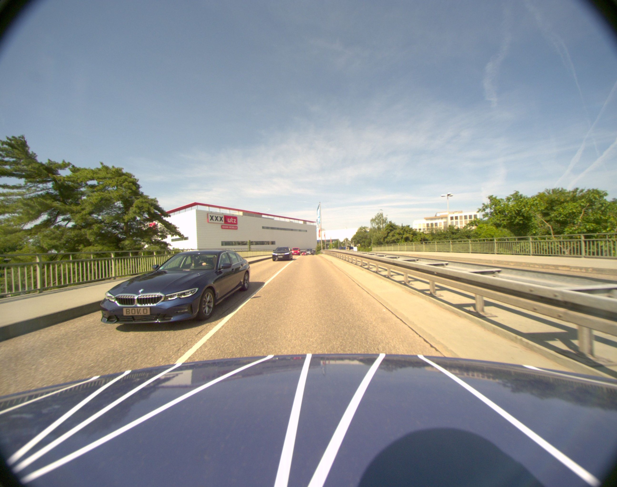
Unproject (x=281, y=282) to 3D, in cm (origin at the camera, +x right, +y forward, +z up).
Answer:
(-124, 949, -161)

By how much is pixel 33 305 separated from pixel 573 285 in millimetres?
15365

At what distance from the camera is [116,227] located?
59.6ft

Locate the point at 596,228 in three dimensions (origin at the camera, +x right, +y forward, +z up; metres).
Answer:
(21.14, 15.95, 1.27)

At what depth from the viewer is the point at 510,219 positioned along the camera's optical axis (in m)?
18.4

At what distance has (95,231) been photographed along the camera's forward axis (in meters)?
14.2

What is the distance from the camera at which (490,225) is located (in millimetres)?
18656

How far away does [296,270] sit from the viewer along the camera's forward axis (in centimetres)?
1368

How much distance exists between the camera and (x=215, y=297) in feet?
16.5

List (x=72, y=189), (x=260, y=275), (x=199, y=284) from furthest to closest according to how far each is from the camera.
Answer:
(x=72, y=189) > (x=260, y=275) > (x=199, y=284)

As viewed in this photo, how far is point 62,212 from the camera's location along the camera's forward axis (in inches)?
576

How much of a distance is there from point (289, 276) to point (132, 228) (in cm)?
1564

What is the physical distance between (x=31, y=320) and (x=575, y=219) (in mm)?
28577

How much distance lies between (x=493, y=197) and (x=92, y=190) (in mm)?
32110

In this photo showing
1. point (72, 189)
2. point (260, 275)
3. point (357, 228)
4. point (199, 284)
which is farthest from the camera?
point (357, 228)

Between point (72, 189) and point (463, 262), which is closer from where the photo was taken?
point (463, 262)

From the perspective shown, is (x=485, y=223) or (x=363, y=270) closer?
(x=363, y=270)

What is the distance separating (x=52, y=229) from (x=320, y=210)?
38.9 m

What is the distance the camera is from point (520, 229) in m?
18.0

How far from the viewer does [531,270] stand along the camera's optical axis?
10.1 meters

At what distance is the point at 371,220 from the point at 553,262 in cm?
3515

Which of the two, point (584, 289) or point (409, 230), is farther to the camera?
point (409, 230)

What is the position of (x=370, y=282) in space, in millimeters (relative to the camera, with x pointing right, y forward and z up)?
(2211, 7865, -1342)
